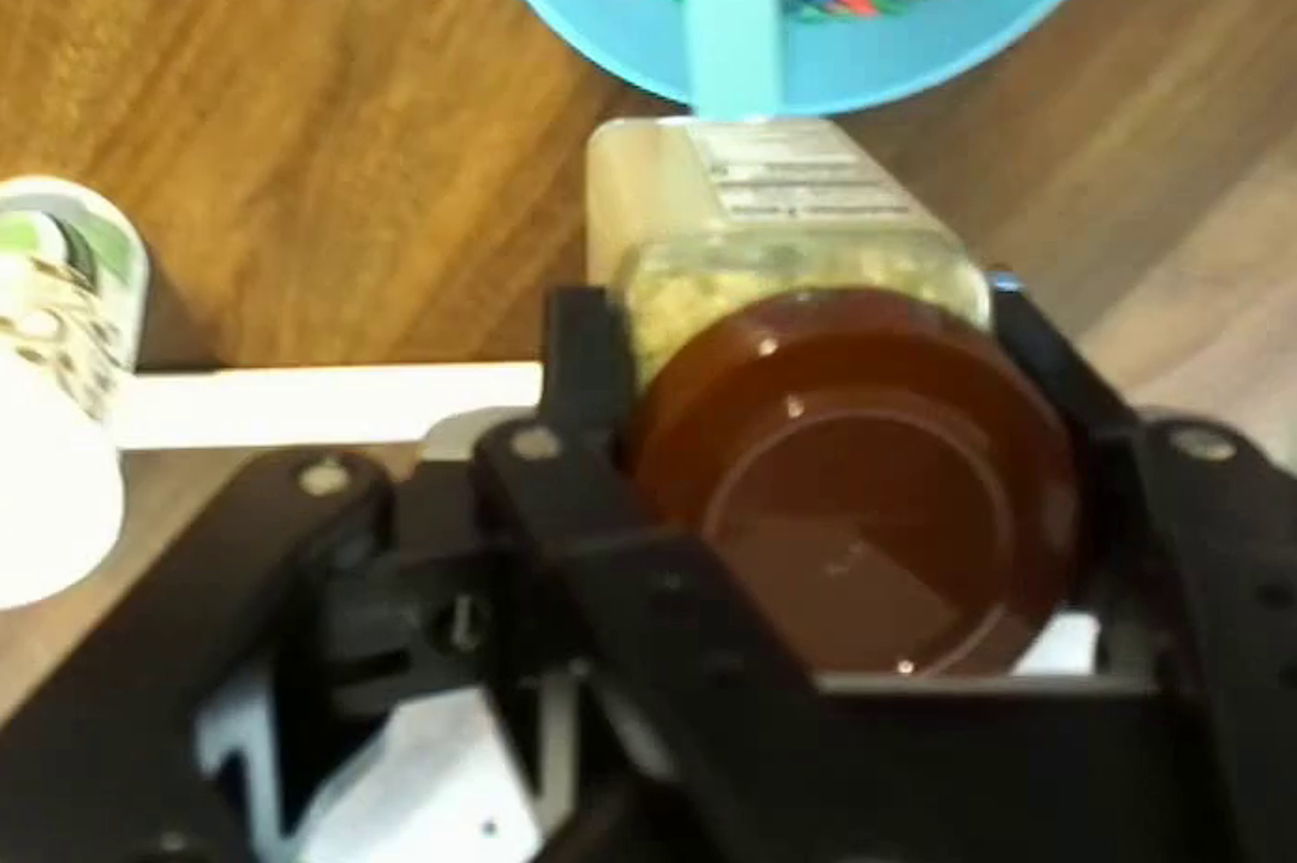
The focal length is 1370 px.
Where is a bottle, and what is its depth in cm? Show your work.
Position in the image: (847, 443)
Edges: (628, 429), (1007, 359)
Span in the image = sqrt((1007 - 628)^2 + (429 - 359)^2) = 385 px
Real span: about 3.7 cm
Distance from the camera = focal length * real span / span in the image = 1370 * 3.7 / 385 = 13.2 cm
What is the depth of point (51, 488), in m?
0.356
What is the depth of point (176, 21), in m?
0.412
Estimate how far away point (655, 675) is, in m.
0.087
